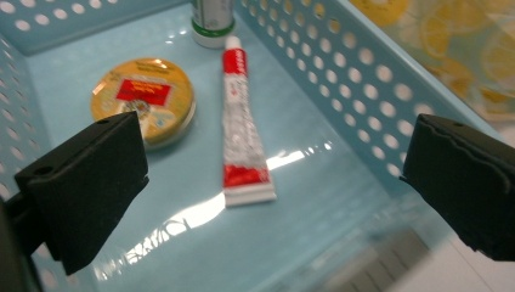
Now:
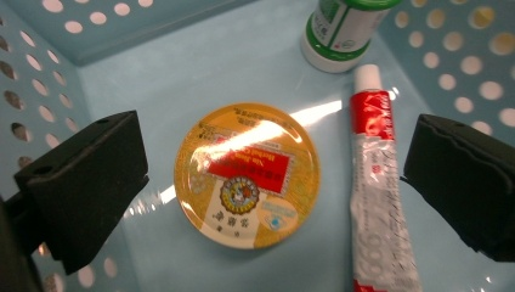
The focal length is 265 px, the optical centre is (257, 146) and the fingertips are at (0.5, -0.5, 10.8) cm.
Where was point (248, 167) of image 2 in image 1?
[143, 94]
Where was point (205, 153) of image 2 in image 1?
[114, 88]
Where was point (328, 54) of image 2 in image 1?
[207, 33]
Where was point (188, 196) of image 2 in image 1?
[100, 113]
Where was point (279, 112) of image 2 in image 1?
[166, 62]
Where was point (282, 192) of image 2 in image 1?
[165, 106]
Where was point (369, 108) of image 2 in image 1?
[230, 58]
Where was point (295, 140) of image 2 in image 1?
[176, 76]
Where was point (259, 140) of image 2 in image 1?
[151, 78]
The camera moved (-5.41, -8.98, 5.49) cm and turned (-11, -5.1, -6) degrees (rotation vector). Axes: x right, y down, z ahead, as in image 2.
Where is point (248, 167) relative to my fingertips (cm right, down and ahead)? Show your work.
Same point in image 1: (143, 94)
Lens distortion: small
Without the rotation = (143, 94) rotated by (11, 5.1, 6) degrees = (173, 30)
Disparity in y = 30 − 167 = -137 px
Pixels from centre = 30 − 146 = -116 px
Depth = (focal length × move down − pixels from centre × move ahead) / disparity = (265 × (-8.98) − (-116) × 5.49) / (-137) = (-2379.7 − (-636.84)) / (-137) = -1742.86 / (-137) = 12.7 cm
Right of the camera = (x − centre x) × depth / focal length = (248 − 257) × 12.7 / 265 = -0.4 cm
Down from the camera = (y − centre y) × depth / focal length = (167 − 146) × 12.7 / 265 = 1.0 cm
Offset = (right, down, depth) − fingertips = (-0.4, 1.0, 12.7) − (0.5, -0.5, 10.8) = (-0.9, 1.5, 1.9) cm
Between the fingers? no
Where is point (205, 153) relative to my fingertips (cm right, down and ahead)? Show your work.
Same point in image 1: (114, 88)
Lens distortion: small
Without the rotation = (114, 88) rotated by (11, 5.1, 6) degrees = (144, 21)
Disparity in y = 21 − 153 = -132 px
Pixels from centre = 21 − 146 = -125 px
Depth = (focal length × move down − pixels from centre × move ahead) / disparity = (265 × (-8.98) − (-125) × 5.49) / (-132) = (-2379.7 − (-686.25)) / (-132) = -1693.45 / (-132) = 12.8 cm
Right of the camera = (x − centre x) × depth / focal length = (205 − 257) × 12.8 / 265 = -2.5 cm
Down from the camera = (y − centre y) × depth / focal length = (153 − 146) × 12.8 / 265 = 0.3 cm
Offset = (right, down, depth) − fingertips = (-2.5, 0.3, 12.8) − (0.5, -0.5, 10.8) = (-3.0, 0.8, 2.0) cm
Between the fingers? no
